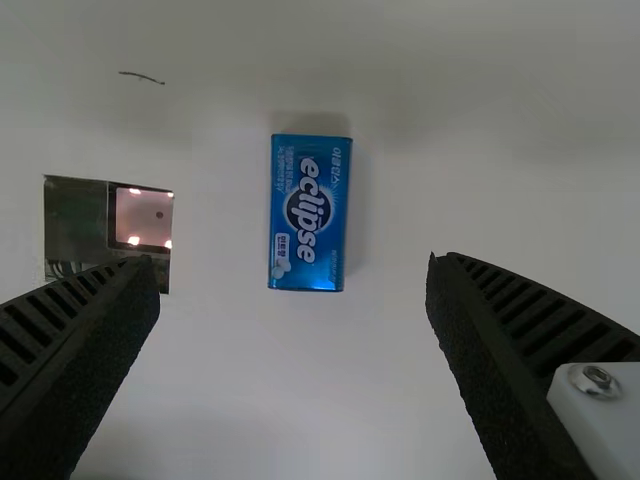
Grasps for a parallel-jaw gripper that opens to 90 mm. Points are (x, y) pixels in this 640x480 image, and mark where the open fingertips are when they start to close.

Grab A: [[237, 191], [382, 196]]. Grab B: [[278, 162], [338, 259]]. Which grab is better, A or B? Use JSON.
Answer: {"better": "A", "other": "too_narrow"}

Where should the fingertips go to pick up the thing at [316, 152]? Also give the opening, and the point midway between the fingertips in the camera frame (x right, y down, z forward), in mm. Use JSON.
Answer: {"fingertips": [[253, 209], [365, 214]], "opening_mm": 59, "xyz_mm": [-6, -15, 209]}

